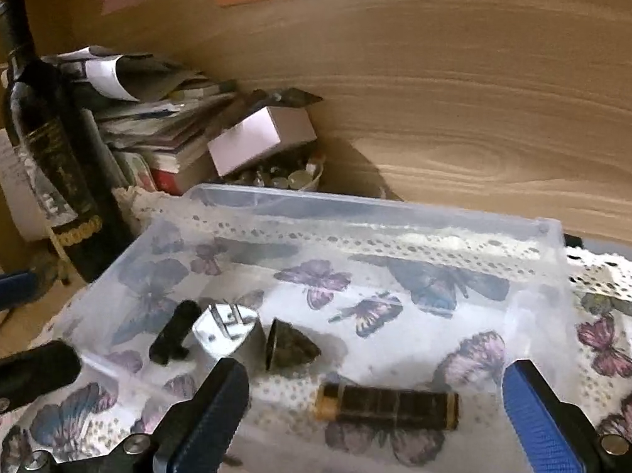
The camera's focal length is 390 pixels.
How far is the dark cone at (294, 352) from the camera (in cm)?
23.4
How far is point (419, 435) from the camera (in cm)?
19.3
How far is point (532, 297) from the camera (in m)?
0.262
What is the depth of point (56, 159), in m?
0.230
